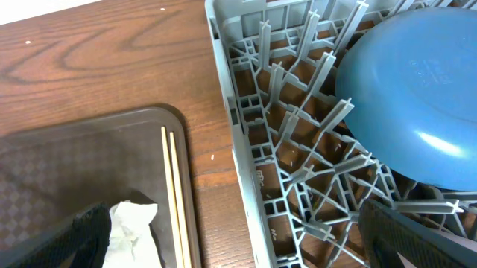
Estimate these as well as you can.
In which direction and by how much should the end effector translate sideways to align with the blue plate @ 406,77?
6.1 inches to the right
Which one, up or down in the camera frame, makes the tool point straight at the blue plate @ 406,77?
Up
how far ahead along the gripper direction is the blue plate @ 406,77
Approx. 5.9 inches
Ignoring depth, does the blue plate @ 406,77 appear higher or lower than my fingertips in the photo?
Higher
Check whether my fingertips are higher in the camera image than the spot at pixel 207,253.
Yes
